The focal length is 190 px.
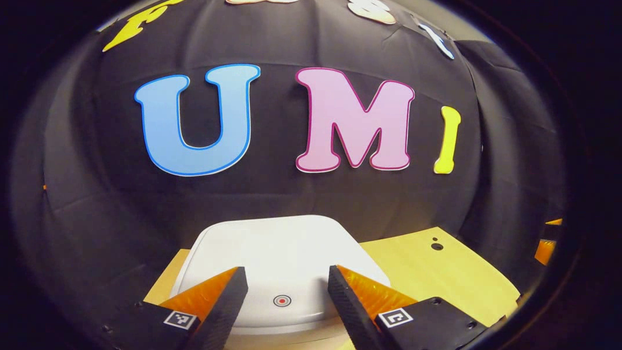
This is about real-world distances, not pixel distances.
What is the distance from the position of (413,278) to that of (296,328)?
534mm

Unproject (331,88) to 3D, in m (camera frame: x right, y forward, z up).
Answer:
(0.055, 0.410, 0.239)

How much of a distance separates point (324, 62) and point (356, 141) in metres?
0.25

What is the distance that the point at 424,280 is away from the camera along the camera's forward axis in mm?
413

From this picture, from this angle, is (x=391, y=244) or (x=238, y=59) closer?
(x=238, y=59)

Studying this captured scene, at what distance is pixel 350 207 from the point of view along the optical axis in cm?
55.8

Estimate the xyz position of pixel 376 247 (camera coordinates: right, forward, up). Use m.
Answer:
(0.259, 0.631, -0.302)

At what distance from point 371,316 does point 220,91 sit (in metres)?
0.48

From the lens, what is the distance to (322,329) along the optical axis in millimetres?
96

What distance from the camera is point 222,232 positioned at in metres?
0.23

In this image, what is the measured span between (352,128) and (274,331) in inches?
18.51

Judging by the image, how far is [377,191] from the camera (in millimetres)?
555

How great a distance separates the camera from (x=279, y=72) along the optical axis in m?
0.37

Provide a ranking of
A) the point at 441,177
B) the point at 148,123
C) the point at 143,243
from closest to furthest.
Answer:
the point at 148,123 → the point at 143,243 → the point at 441,177

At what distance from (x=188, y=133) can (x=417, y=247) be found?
34.36 inches

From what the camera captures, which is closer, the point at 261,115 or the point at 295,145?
the point at 261,115

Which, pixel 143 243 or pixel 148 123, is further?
pixel 143 243

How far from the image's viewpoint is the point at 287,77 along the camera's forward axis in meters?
0.38

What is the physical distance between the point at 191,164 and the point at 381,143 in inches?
19.58

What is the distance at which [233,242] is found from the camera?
20.7cm

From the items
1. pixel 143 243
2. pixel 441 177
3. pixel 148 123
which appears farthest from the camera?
pixel 441 177

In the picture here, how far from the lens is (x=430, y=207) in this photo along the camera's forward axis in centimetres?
65.7

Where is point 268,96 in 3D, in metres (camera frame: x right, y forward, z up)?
(-0.091, 0.388, 0.207)
